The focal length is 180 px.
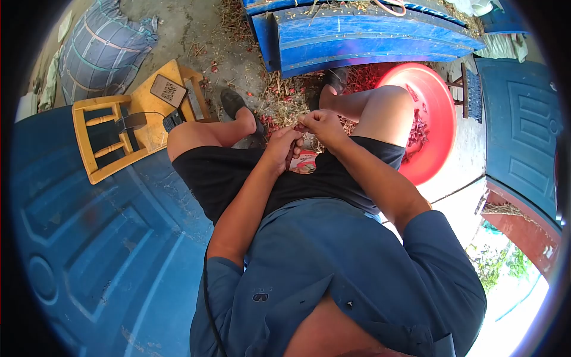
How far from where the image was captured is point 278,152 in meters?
0.400

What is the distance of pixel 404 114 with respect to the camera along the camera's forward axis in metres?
0.363

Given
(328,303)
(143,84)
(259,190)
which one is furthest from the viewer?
(143,84)

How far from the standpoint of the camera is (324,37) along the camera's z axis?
1.073 ft

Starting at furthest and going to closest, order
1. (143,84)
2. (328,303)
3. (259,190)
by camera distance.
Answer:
(143,84) → (259,190) → (328,303)

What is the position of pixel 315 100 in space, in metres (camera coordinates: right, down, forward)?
(0.123, -0.367, 0.816)

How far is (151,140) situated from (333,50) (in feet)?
2.228

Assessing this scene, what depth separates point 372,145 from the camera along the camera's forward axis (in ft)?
1.365

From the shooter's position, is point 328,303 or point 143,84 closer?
point 328,303

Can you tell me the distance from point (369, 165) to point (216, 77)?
0.797 m

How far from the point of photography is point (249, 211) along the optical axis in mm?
377

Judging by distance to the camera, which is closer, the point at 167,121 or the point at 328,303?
the point at 328,303

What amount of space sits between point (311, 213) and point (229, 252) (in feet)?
0.612

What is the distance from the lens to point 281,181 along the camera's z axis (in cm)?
45.9

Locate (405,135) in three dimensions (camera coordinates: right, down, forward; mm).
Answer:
(286, -103, 379)

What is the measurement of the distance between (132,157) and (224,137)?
1.222ft

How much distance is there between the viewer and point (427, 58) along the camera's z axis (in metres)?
0.490

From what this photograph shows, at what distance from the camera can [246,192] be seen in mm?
384

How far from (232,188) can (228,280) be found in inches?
9.11

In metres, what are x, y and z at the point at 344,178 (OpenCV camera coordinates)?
(0.138, 0.005, 0.451)

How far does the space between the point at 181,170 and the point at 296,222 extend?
28.9 centimetres

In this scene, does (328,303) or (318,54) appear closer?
(328,303)

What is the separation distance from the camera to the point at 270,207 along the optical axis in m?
0.420
